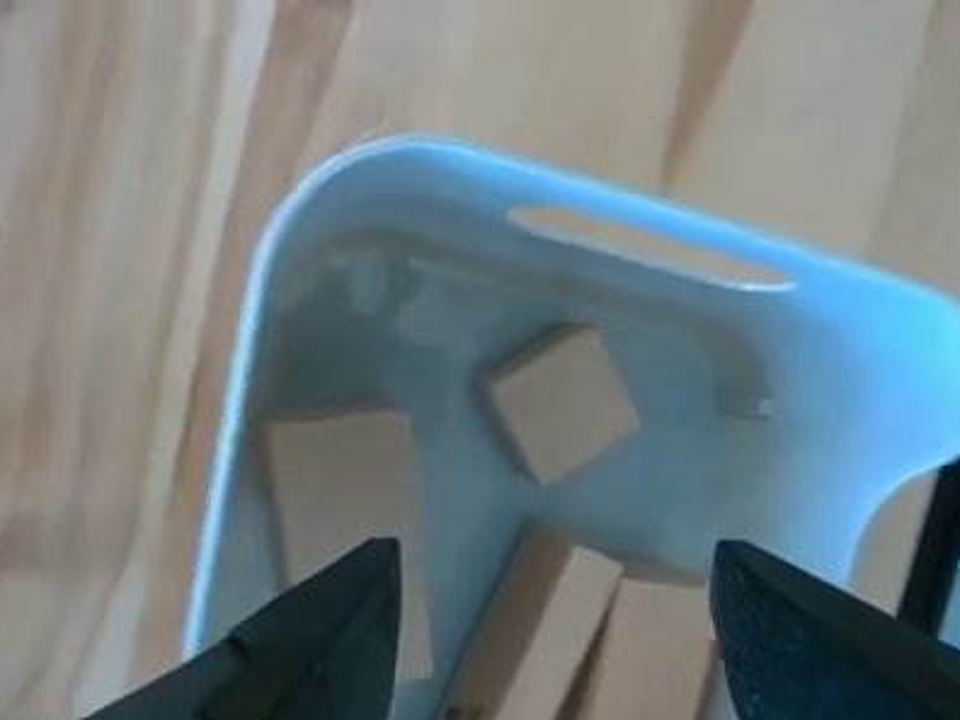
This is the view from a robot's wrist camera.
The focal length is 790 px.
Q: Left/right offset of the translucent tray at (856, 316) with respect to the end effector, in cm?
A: Right 6.0 cm
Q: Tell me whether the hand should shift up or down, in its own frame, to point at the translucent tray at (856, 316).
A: Up
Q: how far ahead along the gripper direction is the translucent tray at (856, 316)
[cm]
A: ~5.6 cm
